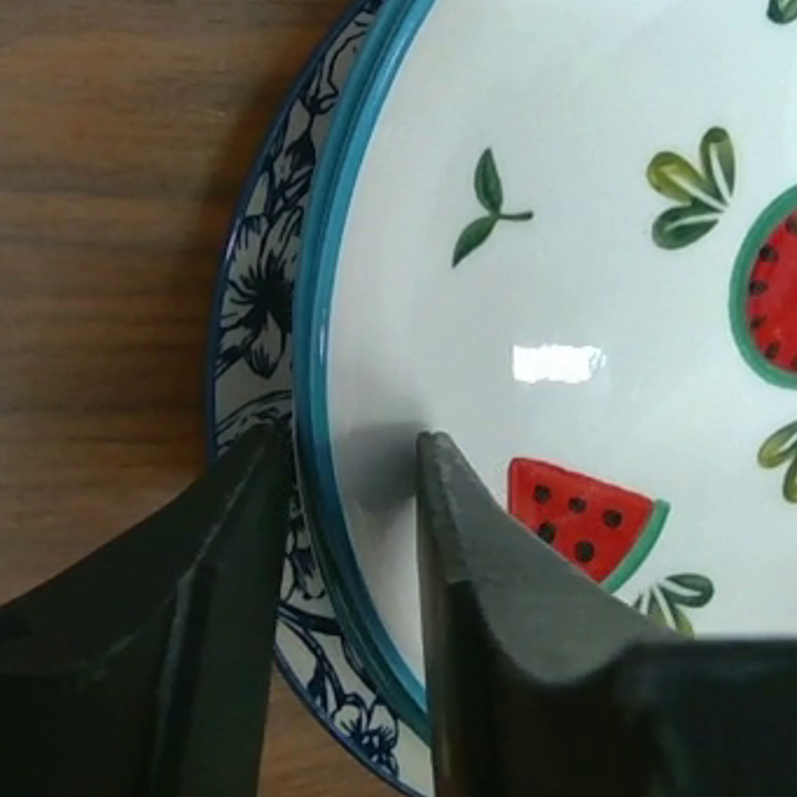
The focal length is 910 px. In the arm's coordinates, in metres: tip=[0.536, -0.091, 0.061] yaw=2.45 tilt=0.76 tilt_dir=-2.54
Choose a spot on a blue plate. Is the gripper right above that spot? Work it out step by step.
Blue plate: pixel (258, 314)
Where the gripper would land: (350, 447)
Error right in the picture ≈ -0.012 m
Error up in the picture ≈ 0.020 m
Picture right, in the arm's axes = (cos(yaw), sin(yaw)) = (cos(2.45), sin(2.45)) = (-0.770, 0.638)
Picture up, in the arm's axes = (-sin(yaw), cos(yaw)) = (-0.638, -0.770)
Move = error right × picture right + error up × picture up = -0.012 × (-0.770, 0.638) + 0.020 × (-0.638, -0.770) = (-0.004, -0.023) m
Target = tip + move = (0.536, -0.091) + (-0.004, -0.023) = (0.532, -0.114) m
Distance to move = √((-0.004)² + (-0.023)²) = 0.023 m
Lined up (within 0.02 m)? 0.023 ≥ 0.02, so no
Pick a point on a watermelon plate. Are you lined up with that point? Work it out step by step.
Watermelon plate: pixel (667, 314)
Where the gripper would land: (350, 447)
Error right in the picture ≈ 0.058 m
Error up in the picture ≈ 0.019 m
Picture right, in the arm's axes = (cos(yaw), sin(yaw)) = (cos(2.45), sin(2.45)) = (-0.770, 0.638)
Picture up, in the arm's axes = (-sin(yaw), cos(yaw)) = (-0.638, -0.770)
Move = error right × picture right + error up × picture up = 0.058 × (-0.770, 0.638) + 0.019 × (-0.638, -0.770) = (-0.057, 0.022) m
Target = tip + move = (0.536, -0.091) + (-0.057, 0.022) = (0.479, -0.069) m
Distance to move = √((-0.057)² + 0.022²) = 0.061 m
Lined up (within 0.02 m)? 0.061 ≥ 0.02, so no
